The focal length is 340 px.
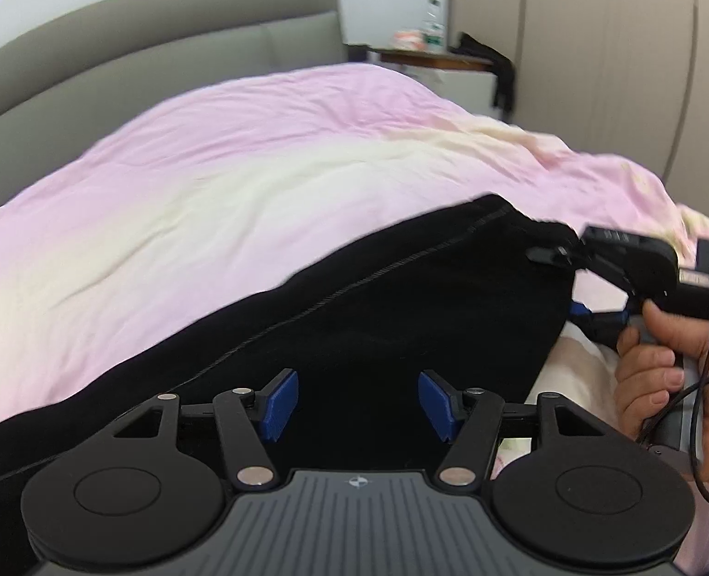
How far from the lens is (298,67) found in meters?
0.980

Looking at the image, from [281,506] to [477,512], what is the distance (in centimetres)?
3.5

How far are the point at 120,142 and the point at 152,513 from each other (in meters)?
0.795

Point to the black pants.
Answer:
(392,319)

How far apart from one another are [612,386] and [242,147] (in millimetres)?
679

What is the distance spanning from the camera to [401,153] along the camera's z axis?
58.3 cm

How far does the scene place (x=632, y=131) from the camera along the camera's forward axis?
39.05 inches

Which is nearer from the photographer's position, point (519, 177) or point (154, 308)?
point (154, 308)

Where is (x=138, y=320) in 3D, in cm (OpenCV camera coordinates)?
(-21.3, 3.1, 29.2)

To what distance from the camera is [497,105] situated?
141.4cm

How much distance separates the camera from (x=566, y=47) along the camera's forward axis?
1.040 metres

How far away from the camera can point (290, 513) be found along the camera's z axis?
0.164 ft

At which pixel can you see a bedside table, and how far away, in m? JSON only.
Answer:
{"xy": [428, 58], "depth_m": 1.075}

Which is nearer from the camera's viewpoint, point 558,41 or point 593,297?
point 593,297

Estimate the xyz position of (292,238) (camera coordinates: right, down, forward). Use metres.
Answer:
(-0.070, -0.057, 0.389)

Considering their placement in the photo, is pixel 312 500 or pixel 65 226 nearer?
pixel 312 500

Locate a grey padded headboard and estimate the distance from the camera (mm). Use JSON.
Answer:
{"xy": [148, 50], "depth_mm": 704}

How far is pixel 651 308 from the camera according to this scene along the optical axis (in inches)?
7.18

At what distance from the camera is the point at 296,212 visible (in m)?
0.433

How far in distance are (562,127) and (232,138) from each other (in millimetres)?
1457
